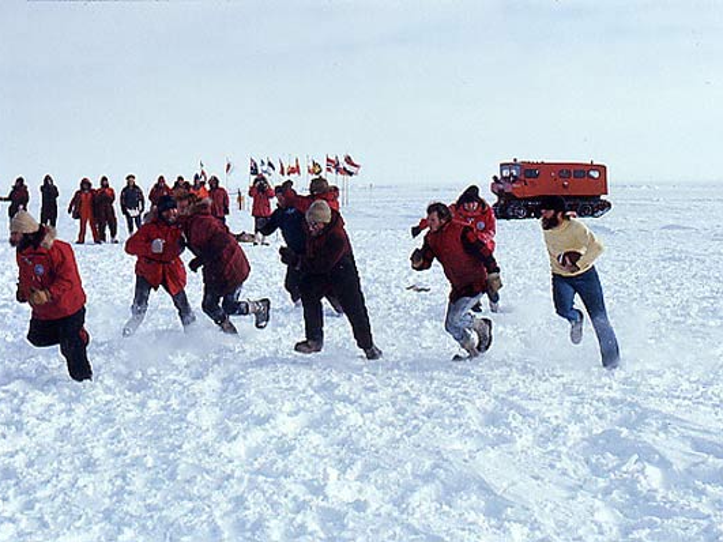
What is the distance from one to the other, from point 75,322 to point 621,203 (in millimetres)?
42477

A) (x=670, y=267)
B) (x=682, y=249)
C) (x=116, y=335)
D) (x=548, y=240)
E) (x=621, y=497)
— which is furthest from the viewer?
(x=682, y=249)

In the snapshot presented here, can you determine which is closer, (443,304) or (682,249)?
(443,304)

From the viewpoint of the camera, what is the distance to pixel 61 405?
498 centimetres

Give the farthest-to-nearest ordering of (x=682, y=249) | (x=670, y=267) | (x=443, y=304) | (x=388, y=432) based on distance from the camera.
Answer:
1. (x=682, y=249)
2. (x=670, y=267)
3. (x=443, y=304)
4. (x=388, y=432)

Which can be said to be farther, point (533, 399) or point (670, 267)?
point (670, 267)

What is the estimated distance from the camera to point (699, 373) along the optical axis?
225 inches

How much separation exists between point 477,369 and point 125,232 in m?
17.6

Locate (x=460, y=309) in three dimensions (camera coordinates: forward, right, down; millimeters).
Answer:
(6038, 801, 313)

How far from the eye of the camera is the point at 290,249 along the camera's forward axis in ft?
23.0

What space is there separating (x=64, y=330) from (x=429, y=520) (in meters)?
3.29

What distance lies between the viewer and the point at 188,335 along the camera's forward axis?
707 cm

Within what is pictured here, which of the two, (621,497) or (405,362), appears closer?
(621,497)

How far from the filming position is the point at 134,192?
1730 centimetres

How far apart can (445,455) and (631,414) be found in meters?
1.37

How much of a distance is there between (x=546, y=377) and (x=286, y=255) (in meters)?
2.56

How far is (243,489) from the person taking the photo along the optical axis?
369 centimetres

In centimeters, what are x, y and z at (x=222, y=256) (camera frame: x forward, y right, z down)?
(680, -127, -13)

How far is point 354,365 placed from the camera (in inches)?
238

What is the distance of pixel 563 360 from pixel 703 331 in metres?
2.02

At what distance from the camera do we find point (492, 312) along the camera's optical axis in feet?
28.2

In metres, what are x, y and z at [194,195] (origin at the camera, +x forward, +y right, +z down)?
(6.97, -1.57, -0.71)

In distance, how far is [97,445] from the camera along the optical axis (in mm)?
4263
